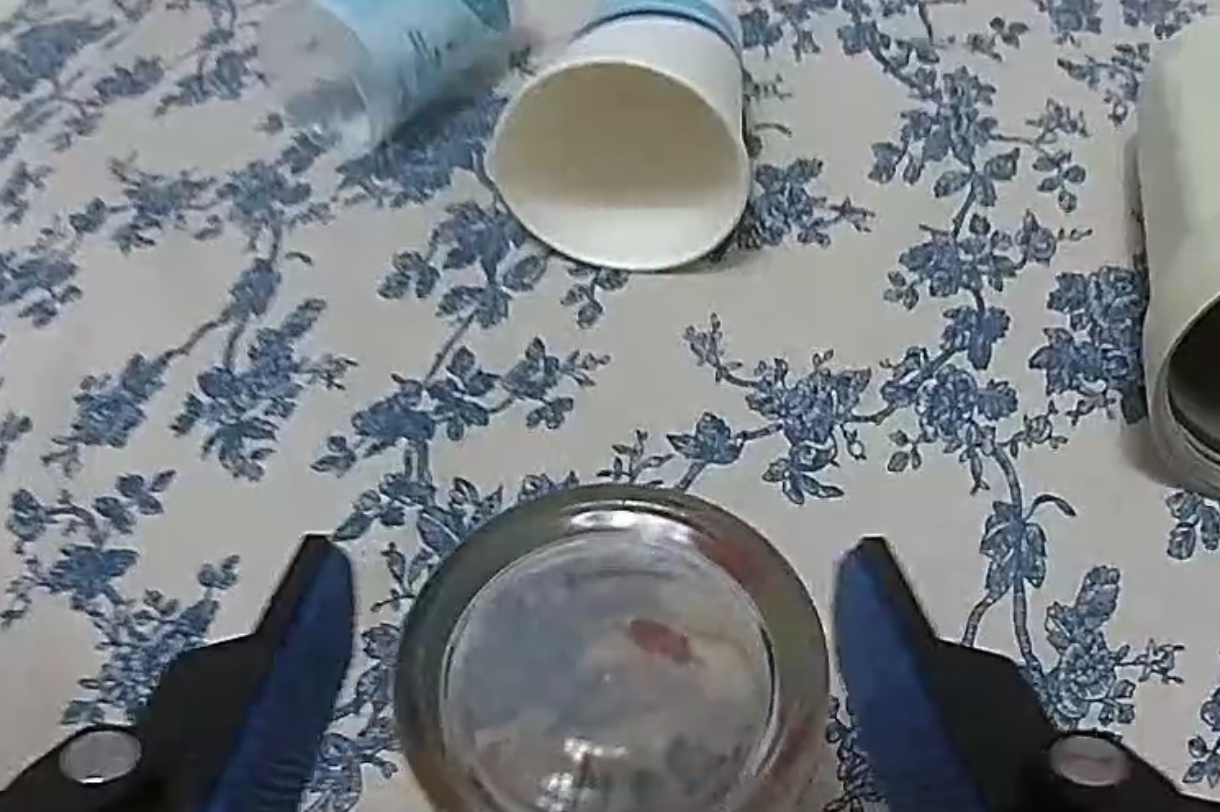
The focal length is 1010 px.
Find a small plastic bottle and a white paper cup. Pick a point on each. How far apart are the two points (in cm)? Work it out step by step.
Small plastic bottle: at (431, 15), depth ~ 32.6 cm
White paper cup: at (621, 162), depth ~ 28.5 cm
Offset in the image plane ~ 8.5 cm
Depth offset = 32.6 - 28.5 = 4.1 cm
Straight-line distance = sqrt(offset in the image plane**2 + depth offset**2) = sqrt(8.5**2 + 4.1**2) = 9.4 cm
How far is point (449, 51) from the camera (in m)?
0.34
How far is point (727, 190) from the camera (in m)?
0.28
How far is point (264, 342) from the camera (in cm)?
29.3
